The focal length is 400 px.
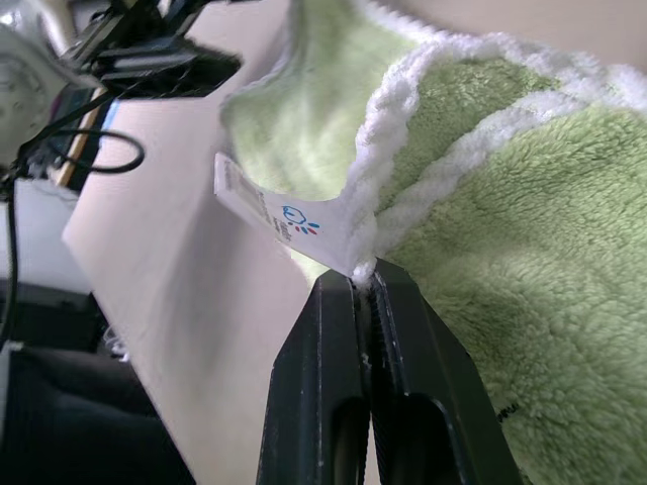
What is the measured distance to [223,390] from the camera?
236 mm

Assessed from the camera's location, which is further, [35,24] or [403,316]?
[35,24]

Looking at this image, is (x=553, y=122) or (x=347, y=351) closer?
(x=347, y=351)

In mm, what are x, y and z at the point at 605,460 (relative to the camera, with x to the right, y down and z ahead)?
(49, 38, 68)

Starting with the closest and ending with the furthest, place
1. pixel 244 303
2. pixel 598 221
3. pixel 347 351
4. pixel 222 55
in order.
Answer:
pixel 347 351 → pixel 598 221 → pixel 222 55 → pixel 244 303

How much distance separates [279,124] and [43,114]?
14.8cm

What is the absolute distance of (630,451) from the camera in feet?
0.220

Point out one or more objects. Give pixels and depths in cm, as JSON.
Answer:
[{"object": "small printed tag", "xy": [273, 215], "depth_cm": 10.1}]

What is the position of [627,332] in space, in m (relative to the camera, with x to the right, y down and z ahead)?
(0.058, 0.017, 0.074)

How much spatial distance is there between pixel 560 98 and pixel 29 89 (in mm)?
272

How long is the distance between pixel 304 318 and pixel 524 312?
4.8cm

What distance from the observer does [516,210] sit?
9.8cm

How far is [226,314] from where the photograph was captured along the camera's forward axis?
25.1 centimetres

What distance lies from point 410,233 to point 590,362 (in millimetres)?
50

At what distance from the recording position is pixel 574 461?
0.070 m

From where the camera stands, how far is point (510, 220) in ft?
0.324

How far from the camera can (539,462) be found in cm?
7.4

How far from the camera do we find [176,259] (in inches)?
12.66
